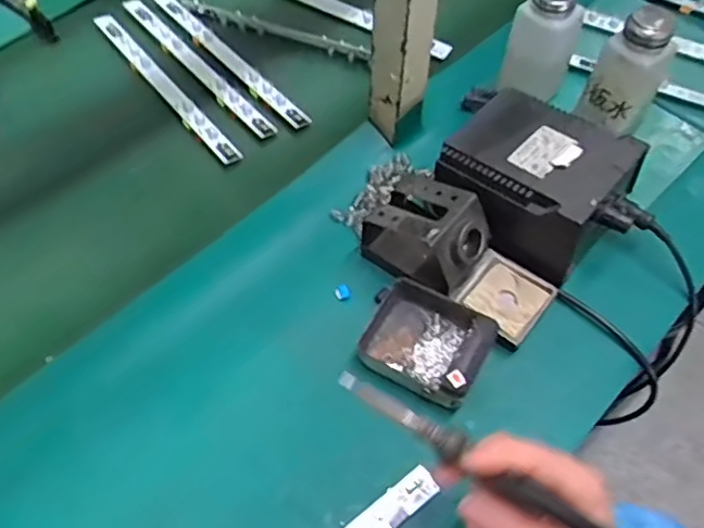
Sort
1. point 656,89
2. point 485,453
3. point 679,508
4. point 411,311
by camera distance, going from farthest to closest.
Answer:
point 679,508 > point 656,89 > point 411,311 > point 485,453

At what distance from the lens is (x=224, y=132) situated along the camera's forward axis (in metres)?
0.643

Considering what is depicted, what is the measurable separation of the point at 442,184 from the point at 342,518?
10.84 inches

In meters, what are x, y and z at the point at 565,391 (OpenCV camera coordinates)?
(0.170, 0.102, 0.496)

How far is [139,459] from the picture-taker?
0.473m

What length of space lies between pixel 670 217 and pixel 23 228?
27.40 inches

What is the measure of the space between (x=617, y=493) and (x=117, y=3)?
1134mm

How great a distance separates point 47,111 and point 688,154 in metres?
0.675

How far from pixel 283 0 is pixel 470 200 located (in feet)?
1.399

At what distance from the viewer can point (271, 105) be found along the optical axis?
0.667 metres

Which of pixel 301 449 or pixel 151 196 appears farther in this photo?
pixel 151 196

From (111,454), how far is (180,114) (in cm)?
35.4

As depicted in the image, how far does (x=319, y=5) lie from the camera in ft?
2.512

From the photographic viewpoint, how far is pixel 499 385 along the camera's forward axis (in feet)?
1.587

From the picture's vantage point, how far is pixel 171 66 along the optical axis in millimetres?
697

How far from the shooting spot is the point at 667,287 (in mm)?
549

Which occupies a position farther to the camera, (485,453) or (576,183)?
(576,183)

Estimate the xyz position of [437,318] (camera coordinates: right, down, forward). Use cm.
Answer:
(7.1, 4.6, 52.0)

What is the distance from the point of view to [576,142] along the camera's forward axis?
0.518 metres

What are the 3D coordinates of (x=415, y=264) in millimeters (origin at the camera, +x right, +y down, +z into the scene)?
(57, 0, 558)

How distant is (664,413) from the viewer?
1.143 metres

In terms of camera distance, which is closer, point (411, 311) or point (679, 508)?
point (411, 311)

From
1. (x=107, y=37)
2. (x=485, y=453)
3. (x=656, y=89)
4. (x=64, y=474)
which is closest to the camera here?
(x=485, y=453)
